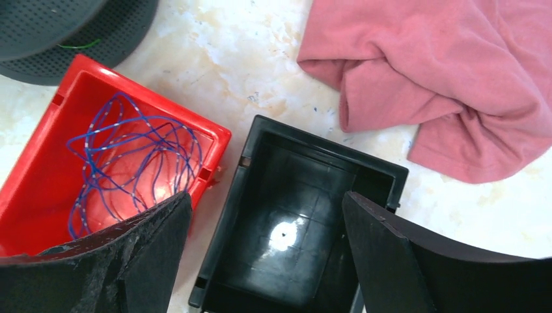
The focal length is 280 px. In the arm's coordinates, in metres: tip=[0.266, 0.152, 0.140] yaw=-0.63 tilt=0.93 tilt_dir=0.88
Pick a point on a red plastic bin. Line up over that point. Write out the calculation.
Red plastic bin: pixel (39, 192)
Spot straight below the gripper: (260, 187)
Error right in the picture ≈ -0.166 m
Error up in the picture ≈ -0.003 m
Picture right, in the arm's axes = (cos(yaw), sin(yaw)) = (cos(-0.63), sin(-0.63)) = (0.808, -0.589)
Picture up, in the arm's axes = (-sin(yaw), cos(yaw)) = (0.589, 0.808)
Move = error right × picture right + error up × picture up = -0.166 × (0.808, -0.589) + (-0.003) × (0.589, 0.808) = (-0.136, 0.095) m
Goal = tip + move = (0.266, 0.152) + (-0.136, 0.095) = (0.130, 0.247) m
Length of the move = √((-0.136)² + 0.095²) = 0.166 m
Lined up already (within 0.02 m)? 0.166 ≥ 0.02, so no
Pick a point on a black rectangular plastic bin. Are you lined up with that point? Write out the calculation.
Black rectangular plastic bin: pixel (278, 265)
Spot straight below the gripper: (260, 187)
Error right in the picture ≈ 0.019 m
Error up in the picture ≈ -0.075 m
Picture right, in the arm's axes = (cos(yaw), sin(yaw)) = (cos(-0.63), sin(-0.63)) = (0.808, -0.589)
Picture up, in the arm's axes = (-sin(yaw), cos(yaw)) = (0.589, 0.808)
Move = error right × picture right + error up × picture up = 0.019 × (0.808, -0.589) + (-0.075) × (0.589, 0.808) = (-0.029, -0.072) m
Goal = tip + move = (0.266, 0.152) + (-0.029, -0.072) = (0.237, 0.080) m
Length of the move = √((-0.029)² + (-0.072)²) = 0.078 m
Lined up (within 0.02 m)? 0.078 ≥ 0.02, so no
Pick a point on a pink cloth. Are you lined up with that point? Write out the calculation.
Pink cloth: pixel (439, 63)
Spot straight below the gripper: (260, 187)
Error right in the picture ≈ 0.145 m
Error up in the picture ≈ 0.105 m
Picture right, in the arm's axes = (cos(yaw), sin(yaw)) = (cos(-0.63), sin(-0.63)) = (0.808, -0.589)
Picture up, in the arm's axes = (-sin(yaw), cos(yaw)) = (0.589, 0.808)
Move = error right × picture right + error up × picture up = 0.145 × (0.808, -0.589) + 0.105 × (0.589, 0.808) = (0.179, -0.001) m
Goal = tip + move = (0.266, 0.152) + (0.179, -0.001) = (0.445, 0.151) m
Length of the move = √(0.179² + (-0.001)²) = 0.179 m
Lined up (within 0.02 m)? 0.179 ≥ 0.02, so no
